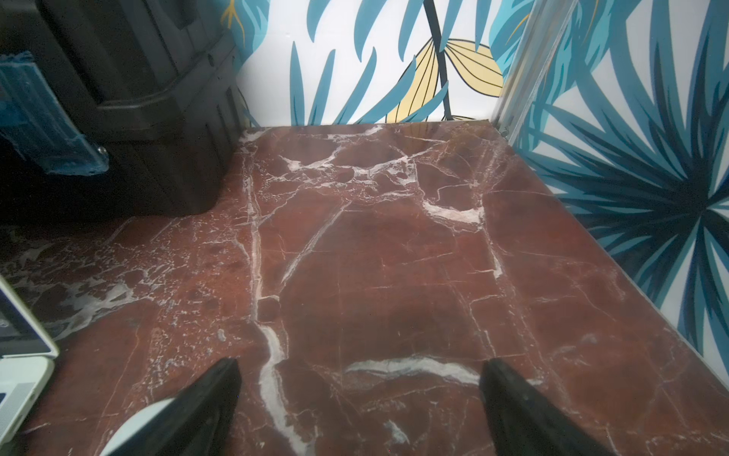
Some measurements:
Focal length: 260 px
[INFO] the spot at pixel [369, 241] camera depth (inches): 9.8
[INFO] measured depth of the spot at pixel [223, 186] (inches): 11.7
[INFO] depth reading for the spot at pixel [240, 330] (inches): 7.5
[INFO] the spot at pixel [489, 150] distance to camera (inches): 14.1
